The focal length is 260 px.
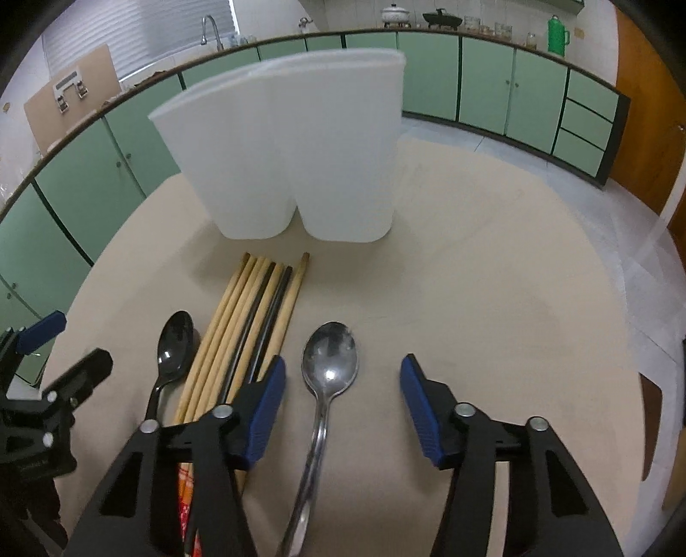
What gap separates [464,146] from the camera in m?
1.321

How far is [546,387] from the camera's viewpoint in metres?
0.106

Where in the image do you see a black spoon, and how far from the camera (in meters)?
(173, 347), 0.142 meters

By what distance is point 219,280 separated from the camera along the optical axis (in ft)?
0.584

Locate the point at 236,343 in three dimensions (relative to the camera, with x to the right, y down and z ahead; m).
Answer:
(-0.063, 0.031, 0.146)

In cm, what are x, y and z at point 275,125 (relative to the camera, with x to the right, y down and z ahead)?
(-3.3, -8.0, 10.6)

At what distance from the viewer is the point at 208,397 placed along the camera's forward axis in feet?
0.410

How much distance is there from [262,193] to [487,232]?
0.164 m

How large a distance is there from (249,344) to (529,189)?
11.01 inches

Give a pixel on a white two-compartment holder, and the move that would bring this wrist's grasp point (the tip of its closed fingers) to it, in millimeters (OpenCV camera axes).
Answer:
[295, 145], offset (-25, -109, -14)

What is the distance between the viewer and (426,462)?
9.8 centimetres

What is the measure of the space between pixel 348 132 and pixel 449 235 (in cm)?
10.8

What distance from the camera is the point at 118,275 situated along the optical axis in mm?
206

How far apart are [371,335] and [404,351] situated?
0.064 feet

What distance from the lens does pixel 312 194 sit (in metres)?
0.145

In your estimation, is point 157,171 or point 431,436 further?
point 157,171

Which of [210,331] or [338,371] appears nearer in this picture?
[338,371]

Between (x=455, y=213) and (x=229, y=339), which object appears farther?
(x=455, y=213)

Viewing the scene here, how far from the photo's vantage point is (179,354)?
0.456ft

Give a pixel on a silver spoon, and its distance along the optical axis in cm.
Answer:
(328, 369), 12.5 cm
